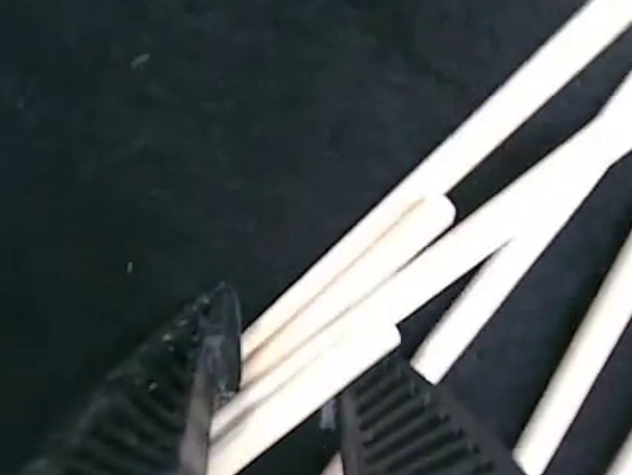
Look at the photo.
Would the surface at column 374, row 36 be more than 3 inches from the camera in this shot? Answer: yes
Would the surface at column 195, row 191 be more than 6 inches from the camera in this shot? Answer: no
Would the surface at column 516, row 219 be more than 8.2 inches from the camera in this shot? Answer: no
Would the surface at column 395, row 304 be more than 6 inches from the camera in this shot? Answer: no
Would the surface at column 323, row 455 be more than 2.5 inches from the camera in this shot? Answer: yes
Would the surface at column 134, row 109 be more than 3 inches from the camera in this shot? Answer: yes
